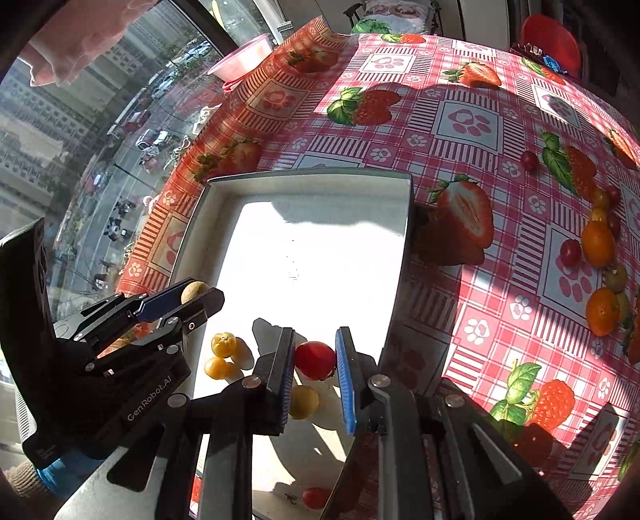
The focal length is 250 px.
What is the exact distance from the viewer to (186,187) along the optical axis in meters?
0.256

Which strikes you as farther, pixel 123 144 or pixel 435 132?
pixel 123 144

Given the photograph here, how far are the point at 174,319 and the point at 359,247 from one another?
5.53 inches

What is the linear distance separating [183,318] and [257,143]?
0.239 metres

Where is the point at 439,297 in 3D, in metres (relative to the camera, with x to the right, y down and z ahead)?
(0.089, 0.018, 0.158)

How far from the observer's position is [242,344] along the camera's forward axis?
203 millimetres

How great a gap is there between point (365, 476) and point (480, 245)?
19.7 cm

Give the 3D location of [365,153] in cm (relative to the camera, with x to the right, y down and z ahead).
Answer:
(5.0, -11.7, 21.6)

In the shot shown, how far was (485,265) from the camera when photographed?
0.490ft

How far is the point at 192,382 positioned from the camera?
0.216 metres

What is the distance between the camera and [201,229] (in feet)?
0.798

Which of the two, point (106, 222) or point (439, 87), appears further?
point (106, 222)

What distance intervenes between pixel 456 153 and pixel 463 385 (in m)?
0.195

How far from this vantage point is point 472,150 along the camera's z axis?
172 mm

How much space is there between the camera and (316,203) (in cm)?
21.3

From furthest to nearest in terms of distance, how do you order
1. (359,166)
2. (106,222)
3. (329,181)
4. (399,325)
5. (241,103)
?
(106,222)
(241,103)
(359,166)
(329,181)
(399,325)

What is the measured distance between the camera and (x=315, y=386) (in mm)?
171

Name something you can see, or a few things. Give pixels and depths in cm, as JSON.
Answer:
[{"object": "tomato", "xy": [315, 360], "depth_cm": 11.7}]
